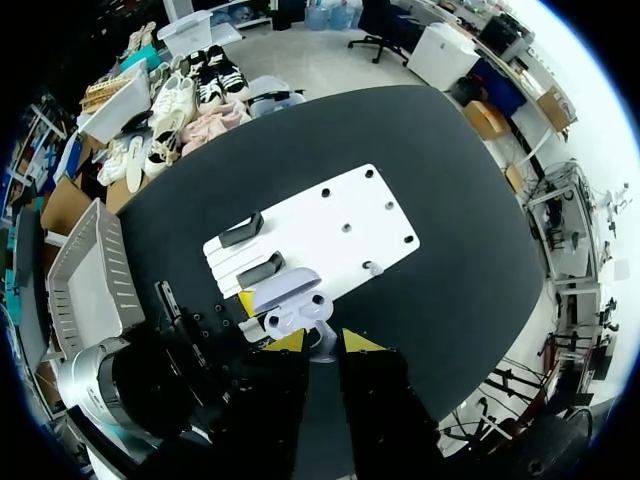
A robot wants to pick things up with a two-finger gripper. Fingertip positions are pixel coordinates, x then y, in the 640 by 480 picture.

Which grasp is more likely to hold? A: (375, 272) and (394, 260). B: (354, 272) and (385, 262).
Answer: B

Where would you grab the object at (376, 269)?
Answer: [[359, 273], [379, 262]]

